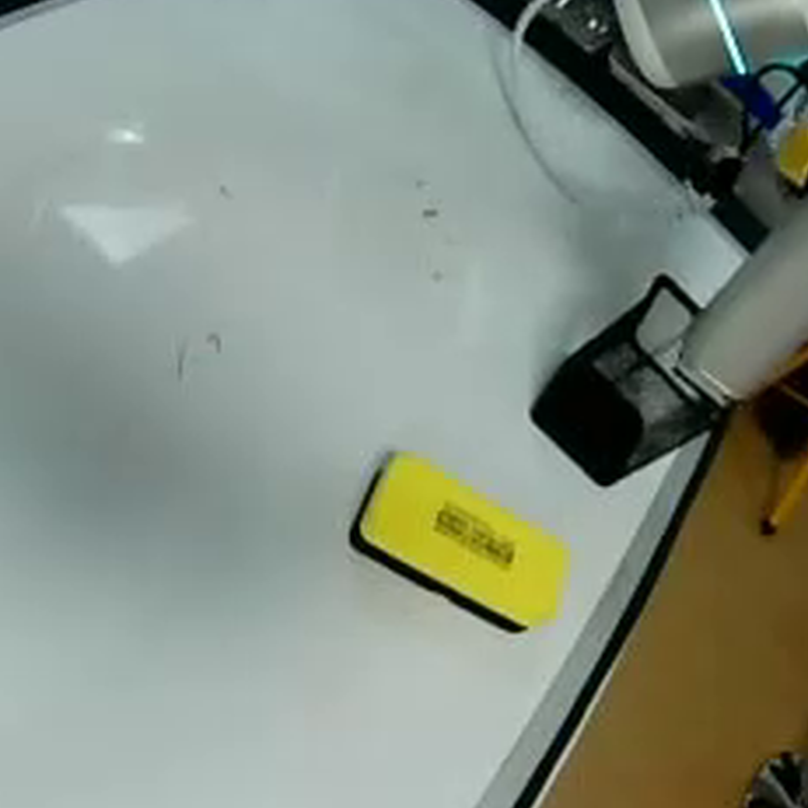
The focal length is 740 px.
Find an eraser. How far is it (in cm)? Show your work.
Pixel: (459, 543)
Edges: (368, 489), (560, 604)
Apparent span = sqrt((560 - 368)^2 + (604 - 489)^2) = 224 px
Real span ≈ 11.7 cm
Distance = focal length * real span / apparent span = 740 * 11.7 / 224 = 38.7 cm
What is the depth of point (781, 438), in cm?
193.8
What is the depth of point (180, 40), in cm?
45.1
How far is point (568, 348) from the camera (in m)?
0.489
